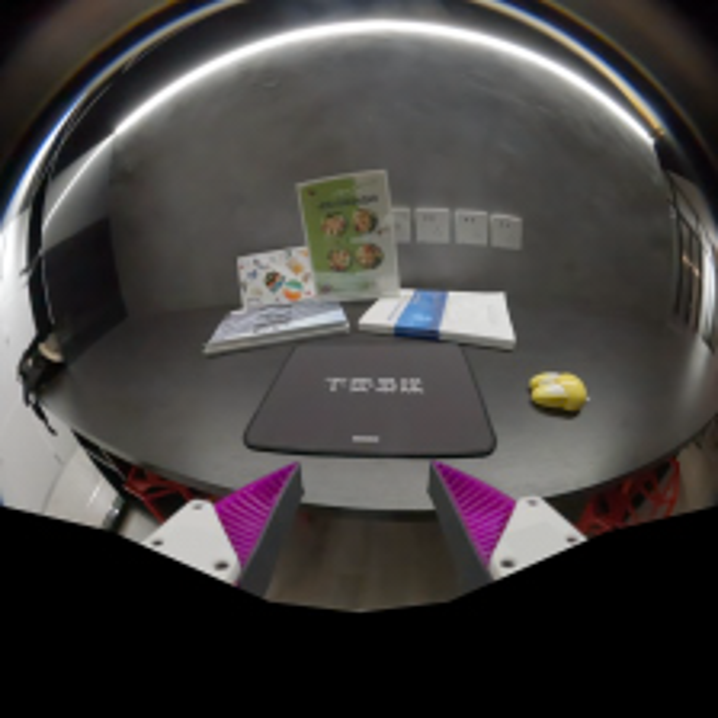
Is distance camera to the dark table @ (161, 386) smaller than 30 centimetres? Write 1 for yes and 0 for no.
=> 0
